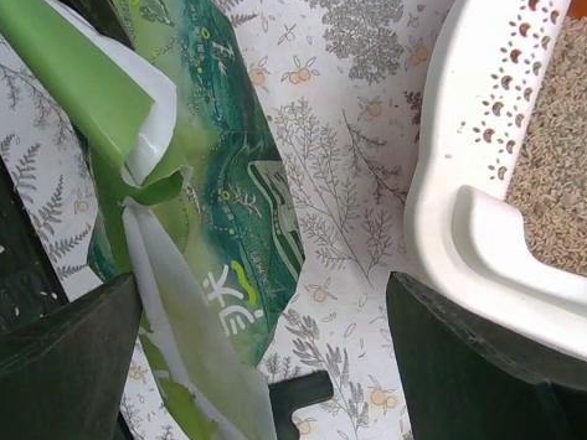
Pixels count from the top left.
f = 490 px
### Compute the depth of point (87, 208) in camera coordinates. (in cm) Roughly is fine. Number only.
35

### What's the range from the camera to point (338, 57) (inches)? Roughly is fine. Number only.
15

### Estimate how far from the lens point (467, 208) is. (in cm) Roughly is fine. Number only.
26

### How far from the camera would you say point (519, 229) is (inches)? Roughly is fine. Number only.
10

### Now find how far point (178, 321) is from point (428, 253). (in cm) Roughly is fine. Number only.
16

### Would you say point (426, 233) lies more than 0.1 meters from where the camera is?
yes

